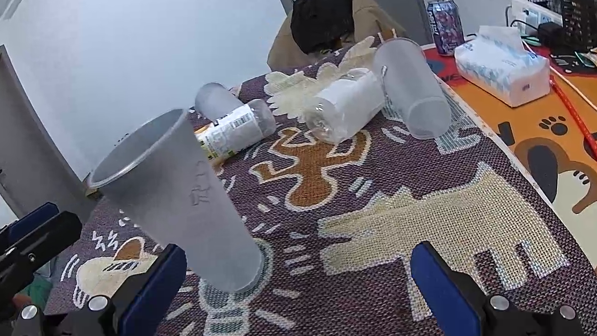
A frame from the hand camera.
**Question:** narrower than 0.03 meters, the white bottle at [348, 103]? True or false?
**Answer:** false

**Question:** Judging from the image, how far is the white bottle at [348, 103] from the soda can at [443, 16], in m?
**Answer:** roughly 0.309 meters

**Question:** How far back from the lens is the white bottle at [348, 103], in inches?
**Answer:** 13.0 inches.

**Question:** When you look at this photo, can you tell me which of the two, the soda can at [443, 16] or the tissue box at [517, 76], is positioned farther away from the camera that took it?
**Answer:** The soda can.

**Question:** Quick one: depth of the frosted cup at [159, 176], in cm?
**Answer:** It's about 14.9 centimeters away.

